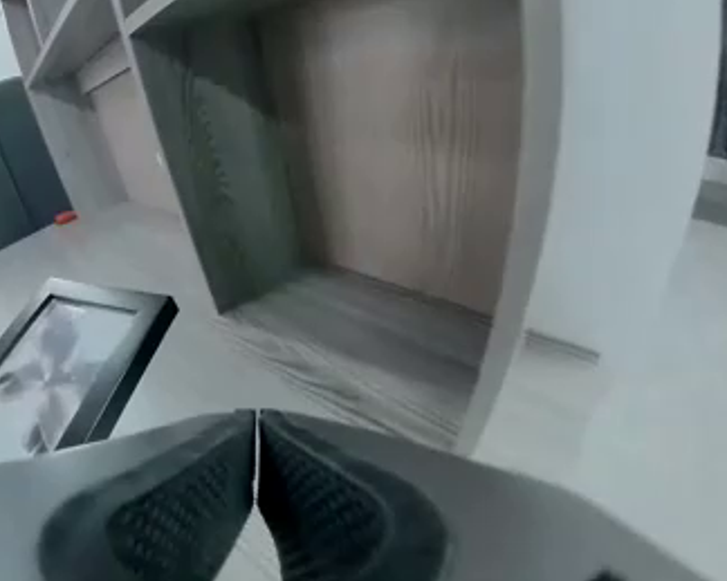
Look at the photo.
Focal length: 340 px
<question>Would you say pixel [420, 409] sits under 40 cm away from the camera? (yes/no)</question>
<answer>Yes</answer>
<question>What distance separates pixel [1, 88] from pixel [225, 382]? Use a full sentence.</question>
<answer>The distance from pixel [1, 88] to pixel [225, 382] is 88.9 cm.</answer>
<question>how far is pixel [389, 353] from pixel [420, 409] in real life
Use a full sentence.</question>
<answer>distance from pixel [420, 409] to pixel [389, 353] is roughly 5.5 cm</answer>
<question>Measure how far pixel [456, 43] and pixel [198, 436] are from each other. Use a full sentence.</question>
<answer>From pixel [456, 43] to pixel [198, 436] it is 26.0 cm.</answer>
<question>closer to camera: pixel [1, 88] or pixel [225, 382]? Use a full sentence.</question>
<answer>Pixel [1, 88] and pixel [225, 382] differ in depth, and the closer of them is pixel [225, 382].</answer>
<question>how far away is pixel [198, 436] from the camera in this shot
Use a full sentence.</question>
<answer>Measured from the camera, pixel [198, 436] is 8.5 cm away.</answer>
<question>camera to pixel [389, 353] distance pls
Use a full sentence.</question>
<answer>The camera is separated from pixel [389, 353] by 28.3 cm.</answer>
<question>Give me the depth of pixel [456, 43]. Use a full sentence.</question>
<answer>Pixel [456, 43] is at a depth of 19.9 cm.</answer>
